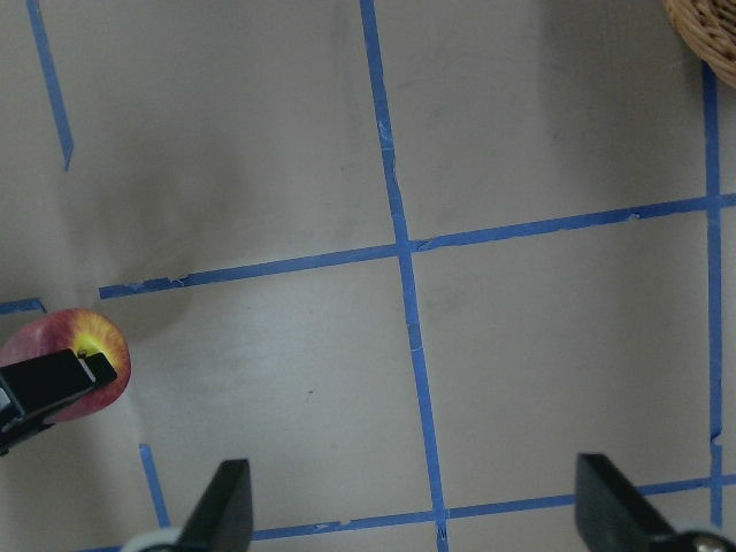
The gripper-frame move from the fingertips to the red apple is 21 cm left, 0 cm up and 21 cm forward.
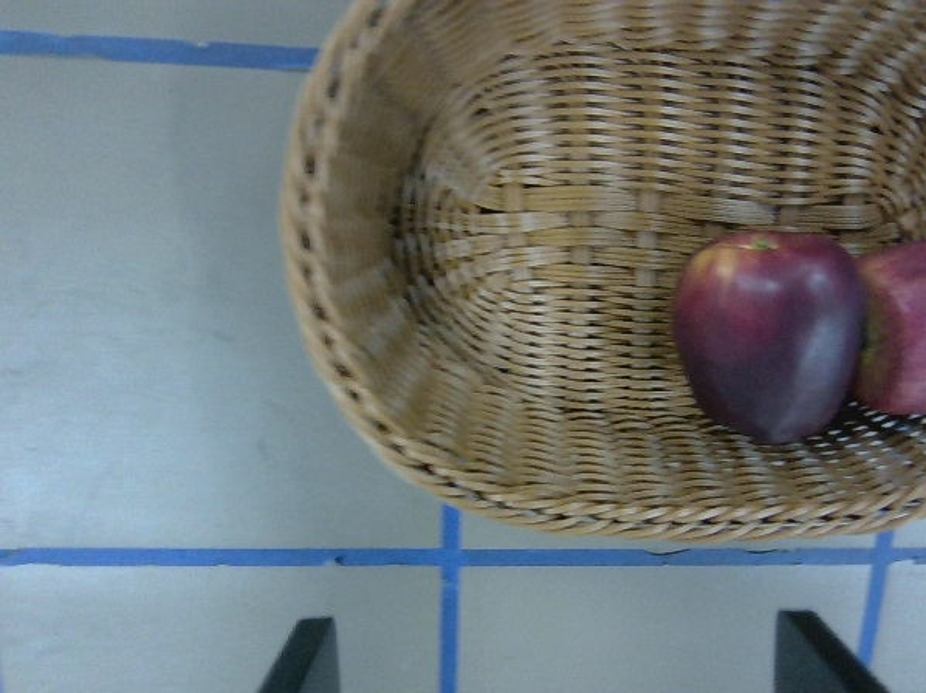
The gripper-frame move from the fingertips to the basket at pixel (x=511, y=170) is 1 cm left, 13 cm up and 18 cm forward.
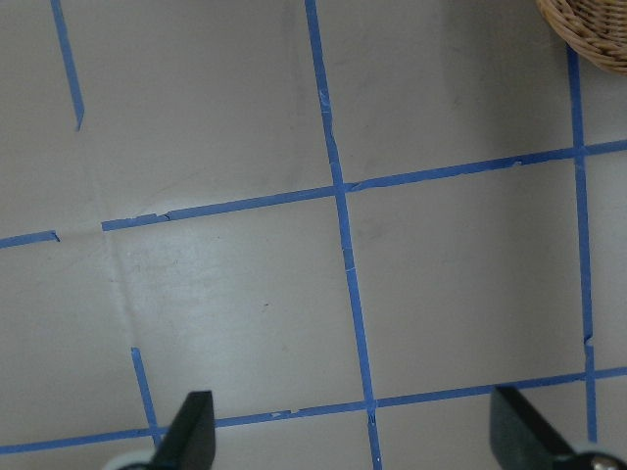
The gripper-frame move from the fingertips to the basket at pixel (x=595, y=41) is 21 cm right, 19 cm up and 21 cm forward.
